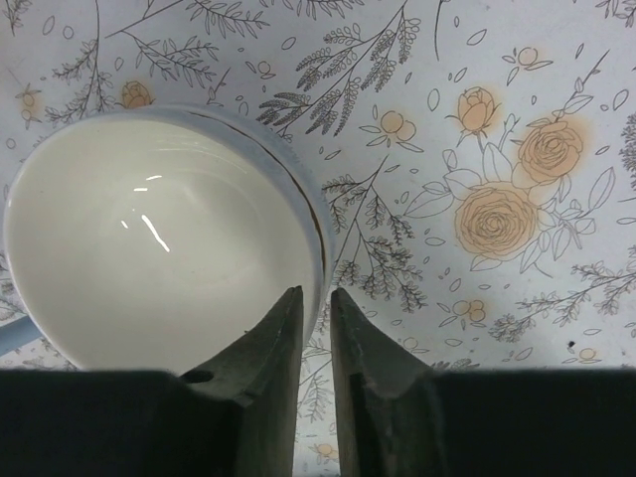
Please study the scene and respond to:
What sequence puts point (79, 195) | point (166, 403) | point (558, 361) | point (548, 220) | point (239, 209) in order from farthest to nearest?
point (558, 361) > point (548, 220) > point (239, 209) > point (79, 195) > point (166, 403)

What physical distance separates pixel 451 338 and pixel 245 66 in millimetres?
183

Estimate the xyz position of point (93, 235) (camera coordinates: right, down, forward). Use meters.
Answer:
(-0.092, -0.001, 0.176)

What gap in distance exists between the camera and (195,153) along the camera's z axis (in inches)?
6.88

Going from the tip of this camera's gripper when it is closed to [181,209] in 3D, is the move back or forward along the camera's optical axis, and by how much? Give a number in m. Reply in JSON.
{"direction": "forward", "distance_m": 0.040}

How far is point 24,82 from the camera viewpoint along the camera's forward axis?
23.7 centimetres

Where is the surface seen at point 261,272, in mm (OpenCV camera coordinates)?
(-25, 15, 193)

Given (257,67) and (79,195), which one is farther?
(257,67)

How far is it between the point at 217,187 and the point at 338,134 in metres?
0.068

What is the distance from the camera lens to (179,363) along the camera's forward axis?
0.186 meters

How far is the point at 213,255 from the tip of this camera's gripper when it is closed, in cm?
6.7

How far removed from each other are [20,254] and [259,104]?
0.124 metres

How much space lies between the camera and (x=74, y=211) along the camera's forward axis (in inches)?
6.53

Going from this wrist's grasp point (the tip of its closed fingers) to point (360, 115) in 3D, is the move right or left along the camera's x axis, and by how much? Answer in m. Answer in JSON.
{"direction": "right", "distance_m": 0.021}

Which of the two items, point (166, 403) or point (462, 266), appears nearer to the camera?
point (166, 403)

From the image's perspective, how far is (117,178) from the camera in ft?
0.568

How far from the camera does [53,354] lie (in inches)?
12.23

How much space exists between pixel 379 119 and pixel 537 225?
0.094 metres

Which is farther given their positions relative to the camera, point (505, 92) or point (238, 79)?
point (238, 79)

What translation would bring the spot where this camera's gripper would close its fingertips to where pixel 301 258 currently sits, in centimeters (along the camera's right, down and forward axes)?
(-0.6, -1.2, 2.4)

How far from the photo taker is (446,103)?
7.86 inches

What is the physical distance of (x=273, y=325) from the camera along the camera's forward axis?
10.5 cm

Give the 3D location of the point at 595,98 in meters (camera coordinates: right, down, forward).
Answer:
(0.122, -0.061, 0.187)

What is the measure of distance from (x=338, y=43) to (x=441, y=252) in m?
0.116

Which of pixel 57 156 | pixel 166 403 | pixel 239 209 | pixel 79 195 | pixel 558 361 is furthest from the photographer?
pixel 558 361

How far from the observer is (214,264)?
0.196 meters

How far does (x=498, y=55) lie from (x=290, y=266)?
13.0 centimetres
